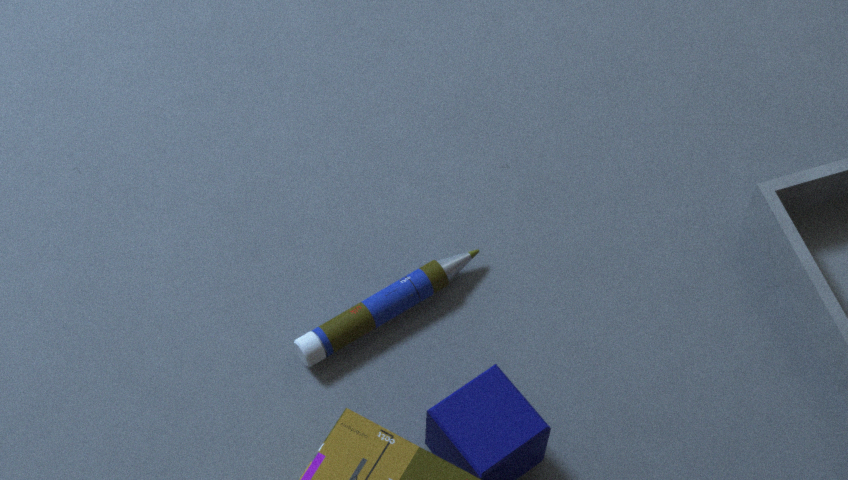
- dist the spot at pixel [488, 390] to the marker near [379, 308]? Give it in centimetres.
= 7.9
- dist the cube near [488, 429] to the spot at pixel [274, 126]? Give it in centimetres.
= 22.6
- dist the spot at pixel [826, 180] to the spot at pixel [615, 5]? Give it in centimetres.
= 17.1
- dist the spot at pixel [421, 458] to the spot at pixel [213, 348]? Give it in centimetres.
= 13.1
- the depth at the marker near [379, 308]? Give it in centimetres.
= 64.6
- At what distance from the camera does the cube near [488, 429] appear? Give it in centimetres.
= 58.6
- What's the camera depth reading for the spot at pixel [826, 180]? Give it in centimetres.
= 67.6
- What is the distance between the camera and the spot at pixel [615, 5]? Give it in centimetres.
= 77.1
